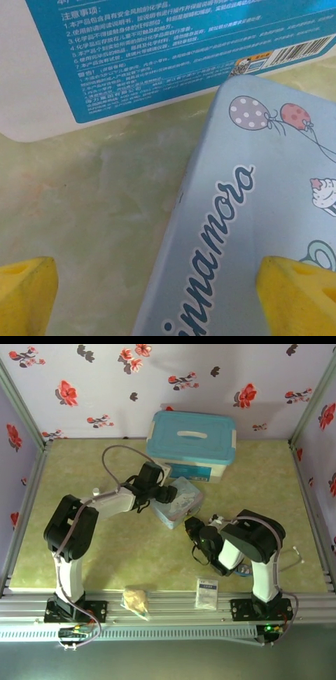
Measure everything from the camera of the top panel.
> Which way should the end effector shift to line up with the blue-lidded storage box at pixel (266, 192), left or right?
Right.
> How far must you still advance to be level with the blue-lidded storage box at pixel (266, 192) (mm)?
About 17mm.
